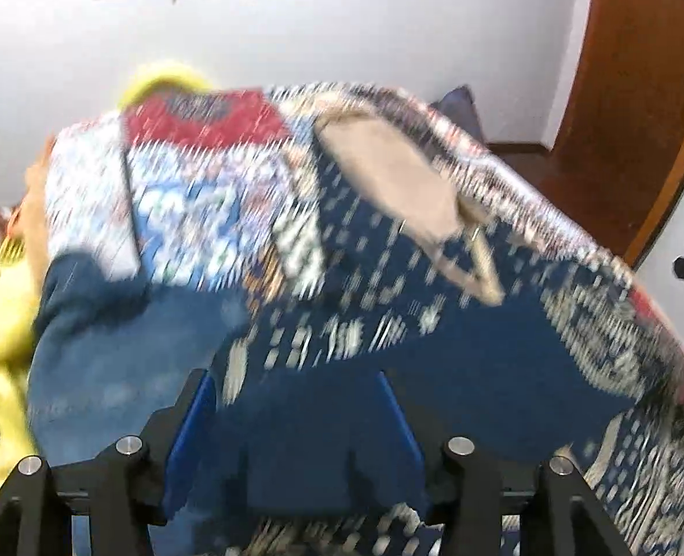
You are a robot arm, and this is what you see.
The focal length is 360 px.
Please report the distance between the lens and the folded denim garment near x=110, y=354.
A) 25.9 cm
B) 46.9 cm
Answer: A
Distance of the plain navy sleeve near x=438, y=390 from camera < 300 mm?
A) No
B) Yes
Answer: B
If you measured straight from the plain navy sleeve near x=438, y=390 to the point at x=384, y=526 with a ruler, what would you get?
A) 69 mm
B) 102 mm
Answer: B
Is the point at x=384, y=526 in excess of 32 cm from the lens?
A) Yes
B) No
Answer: B
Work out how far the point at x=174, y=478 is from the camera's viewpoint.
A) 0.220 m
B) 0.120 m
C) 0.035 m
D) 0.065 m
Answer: D
